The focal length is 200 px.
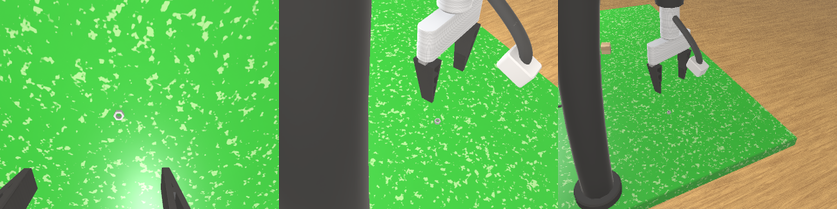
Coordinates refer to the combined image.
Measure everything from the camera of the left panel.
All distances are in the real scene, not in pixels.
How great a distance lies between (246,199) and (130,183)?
156 millimetres

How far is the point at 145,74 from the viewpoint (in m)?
0.189

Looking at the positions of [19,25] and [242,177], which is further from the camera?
[242,177]

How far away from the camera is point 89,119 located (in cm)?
20.8

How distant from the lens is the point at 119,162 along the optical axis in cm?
23.2

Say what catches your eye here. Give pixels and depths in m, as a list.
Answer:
- nut (116,116): 0.205 m

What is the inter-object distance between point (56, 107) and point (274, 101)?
0.738 ft

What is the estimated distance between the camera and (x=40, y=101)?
0.654 feet

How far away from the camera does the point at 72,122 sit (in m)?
0.210

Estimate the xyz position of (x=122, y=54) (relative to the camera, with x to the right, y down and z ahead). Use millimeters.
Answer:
(-16, -47, 181)

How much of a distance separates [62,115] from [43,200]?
0.434 feet

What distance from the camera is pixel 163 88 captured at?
0.641 feet

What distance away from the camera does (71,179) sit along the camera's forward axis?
9.53 inches

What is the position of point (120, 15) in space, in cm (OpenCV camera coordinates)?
(-1.6, -7.6, 16.8)

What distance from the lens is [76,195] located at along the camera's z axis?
0.253 m

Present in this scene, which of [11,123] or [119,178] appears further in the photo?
[119,178]

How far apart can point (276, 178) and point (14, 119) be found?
0.317 meters

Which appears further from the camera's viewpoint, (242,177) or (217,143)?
(242,177)
